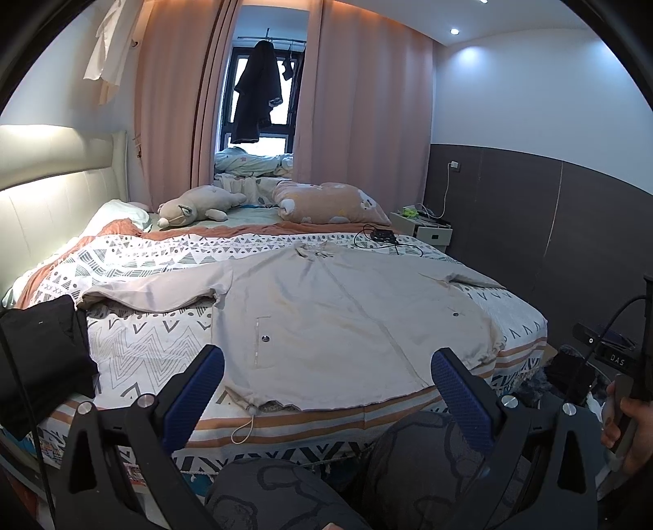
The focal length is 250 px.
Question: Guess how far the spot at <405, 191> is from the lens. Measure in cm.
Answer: approx. 199.9 cm

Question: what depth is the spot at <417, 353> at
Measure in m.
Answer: approx. 0.439 m

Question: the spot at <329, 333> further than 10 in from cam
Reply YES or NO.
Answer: YES

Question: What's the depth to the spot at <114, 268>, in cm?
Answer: approx. 64.8 cm

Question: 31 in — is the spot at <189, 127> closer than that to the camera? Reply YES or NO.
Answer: NO

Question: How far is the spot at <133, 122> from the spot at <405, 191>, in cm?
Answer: approx. 225.5 cm

